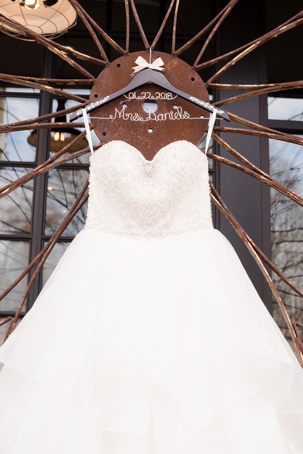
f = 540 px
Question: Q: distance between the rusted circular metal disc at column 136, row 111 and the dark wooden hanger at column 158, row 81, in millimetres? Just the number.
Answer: 103

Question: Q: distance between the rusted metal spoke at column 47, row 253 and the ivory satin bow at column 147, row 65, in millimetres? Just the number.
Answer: 601

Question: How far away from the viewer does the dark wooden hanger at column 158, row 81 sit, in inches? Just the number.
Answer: 59.5

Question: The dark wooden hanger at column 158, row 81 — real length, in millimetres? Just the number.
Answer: 428

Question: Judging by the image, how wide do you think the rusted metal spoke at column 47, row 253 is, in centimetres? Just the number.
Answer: 1.2

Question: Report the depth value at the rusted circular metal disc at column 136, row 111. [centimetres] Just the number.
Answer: 153.3

